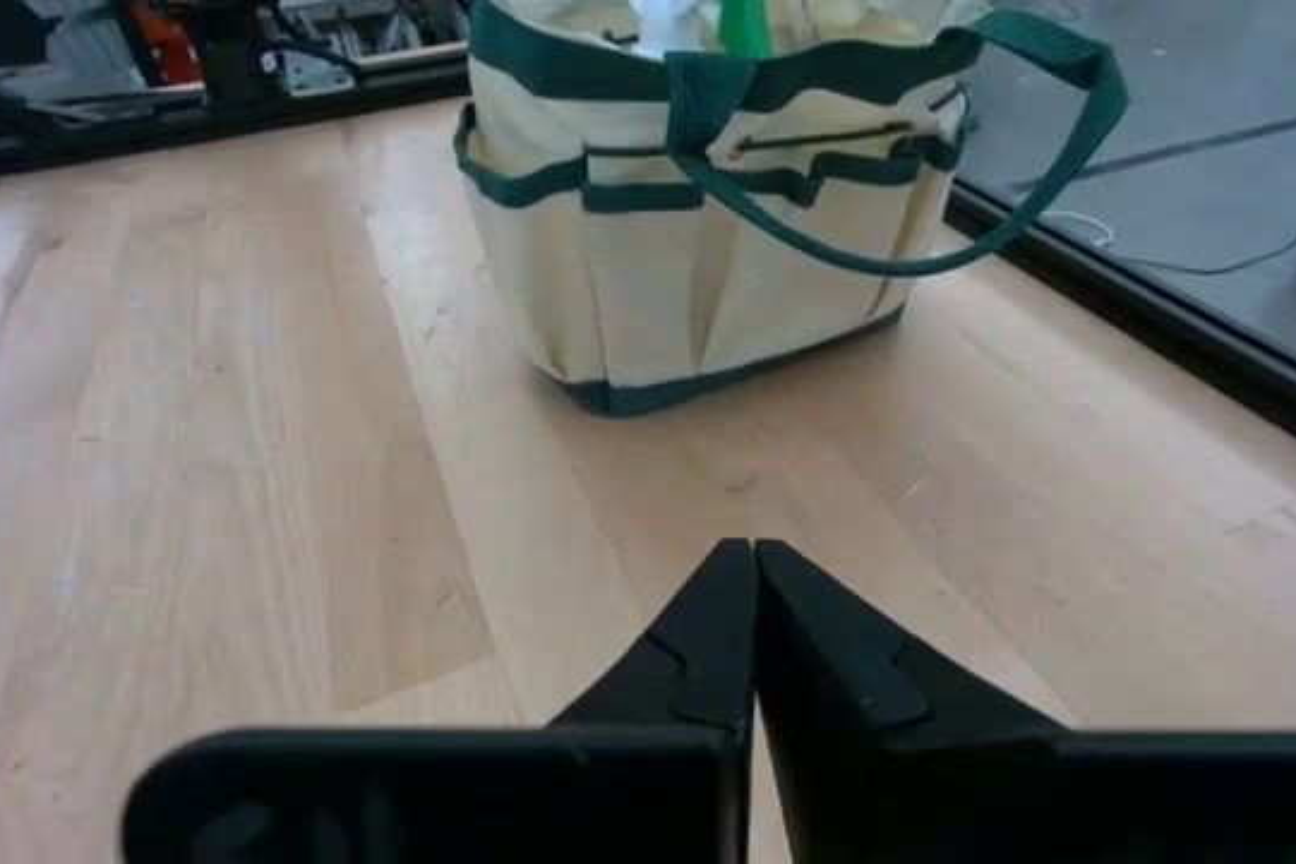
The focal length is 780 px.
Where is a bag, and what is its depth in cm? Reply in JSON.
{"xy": [711, 188], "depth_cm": 21.6}
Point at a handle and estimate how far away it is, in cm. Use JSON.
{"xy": [706, 75], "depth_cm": 21.0}
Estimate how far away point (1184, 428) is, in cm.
29.9
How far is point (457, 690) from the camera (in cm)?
22.6
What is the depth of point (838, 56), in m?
0.22
